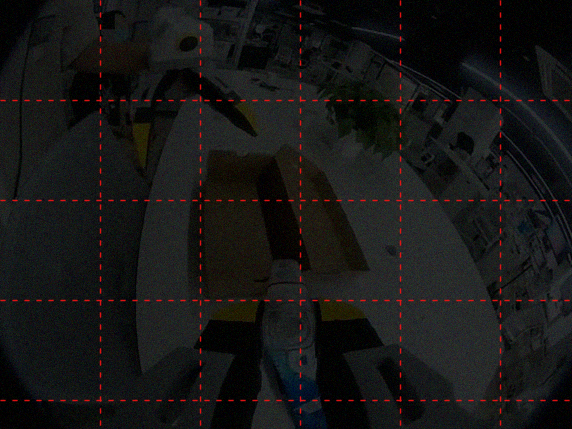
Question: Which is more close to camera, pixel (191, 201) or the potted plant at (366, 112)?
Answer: Pixel (191, 201)

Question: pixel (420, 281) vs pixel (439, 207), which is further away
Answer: Pixel (439, 207)

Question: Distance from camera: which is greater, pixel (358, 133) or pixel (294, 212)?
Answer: Pixel (358, 133)

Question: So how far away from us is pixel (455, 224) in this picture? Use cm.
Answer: 239.7 cm

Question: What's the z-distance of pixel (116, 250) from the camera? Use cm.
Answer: 26.9 cm

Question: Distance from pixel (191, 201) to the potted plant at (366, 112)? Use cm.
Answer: 59.9 cm

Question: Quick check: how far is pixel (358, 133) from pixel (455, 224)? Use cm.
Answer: 300.7 cm

